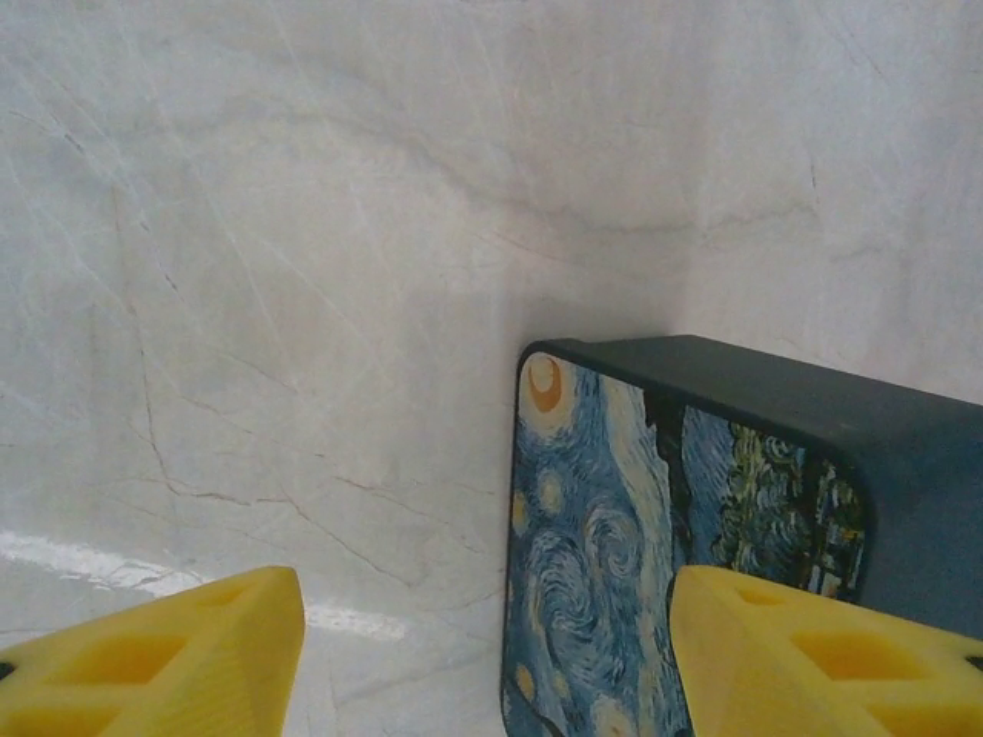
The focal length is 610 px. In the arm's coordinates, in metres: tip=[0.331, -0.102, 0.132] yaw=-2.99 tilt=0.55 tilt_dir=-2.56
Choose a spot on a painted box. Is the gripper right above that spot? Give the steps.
Painted box: pixel (615, 538)
Going straight down, the gripper lands at: (308, 411)
Error right in the picture ≈ 0.074 m
Error up in the picture ≈ -0.035 m
Picture right, in the arm's axes = (cos(yaw), sin(yaw)) = (cos(-2.99), sin(-2.99)) = (-0.989, -0.151)
Picture up, in the arm's axes = (-sin(yaw), cos(yaw)) = (0.151, -0.989)
Move = error right × picture right + error up × picture up = 0.074 × (-0.989, -0.151) + (-0.035) × (0.151, -0.989) = (-0.078, 0.023) m
Goal = tip + move = (0.331, -0.102) + (-0.078, 0.023) = (0.253, -0.079) m
Distance to move = √((-0.078)² + 0.023²) = 0.081 m
Lined up (within 0.02 m)? 0.081 ≥ 0.02, so no
